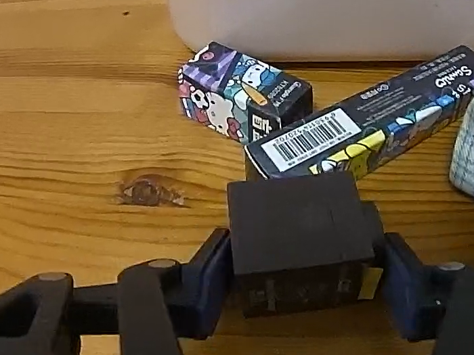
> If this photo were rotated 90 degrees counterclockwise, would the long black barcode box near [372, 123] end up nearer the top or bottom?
top
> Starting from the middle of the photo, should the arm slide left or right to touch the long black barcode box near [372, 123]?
right
